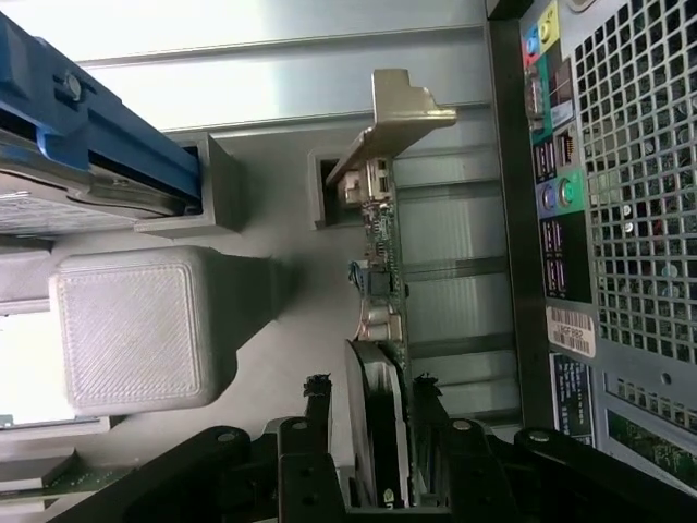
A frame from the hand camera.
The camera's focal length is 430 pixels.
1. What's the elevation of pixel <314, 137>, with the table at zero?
0.0 centimeters.
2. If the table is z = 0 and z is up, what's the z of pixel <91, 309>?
14.0 centimeters.
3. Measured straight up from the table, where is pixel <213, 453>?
12.1 centimeters.
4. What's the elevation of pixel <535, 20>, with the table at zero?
2.8 centimeters.
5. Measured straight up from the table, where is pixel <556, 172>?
3.2 centimeters.
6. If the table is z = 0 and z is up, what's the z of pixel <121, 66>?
0.0 centimeters.
